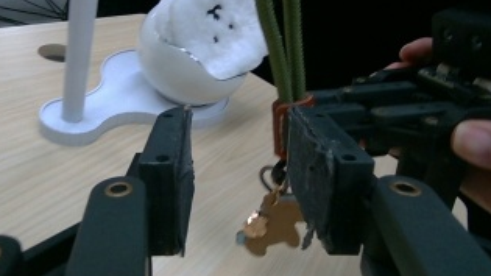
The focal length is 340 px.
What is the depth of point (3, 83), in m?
0.35
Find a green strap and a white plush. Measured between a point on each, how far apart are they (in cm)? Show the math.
Green strap: pixel (287, 70), depth ≈ 16.8 cm
White plush: pixel (208, 21), depth ≈ 36.3 cm
Difference in the image plane ≈ 8.7 cm
Depth difference = 36.3 - 16.8 = 19.5 cm
Distance = √(difference in the image plane² + depth difference²) = √(8.7² + 19.5²) = 21.4 cm
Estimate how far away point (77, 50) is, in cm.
27.8
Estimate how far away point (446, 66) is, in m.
0.20
